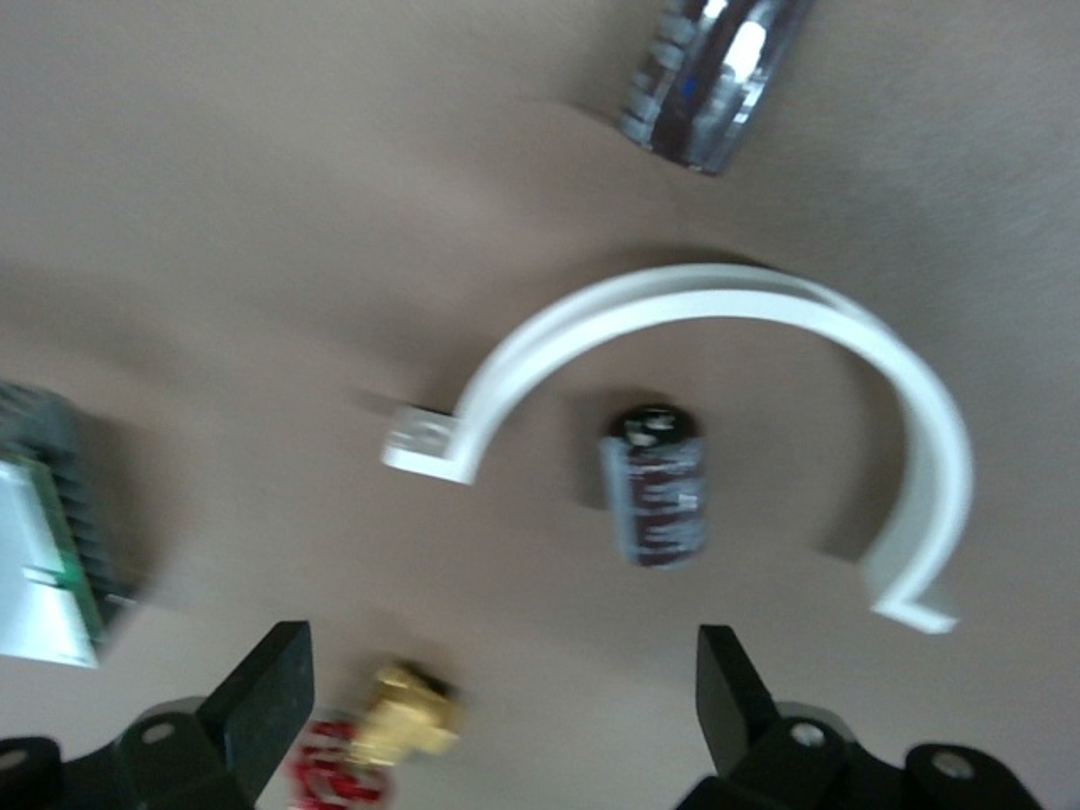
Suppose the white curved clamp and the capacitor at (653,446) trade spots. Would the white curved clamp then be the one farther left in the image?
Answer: no
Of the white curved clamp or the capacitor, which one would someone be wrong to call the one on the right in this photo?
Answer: the white curved clamp
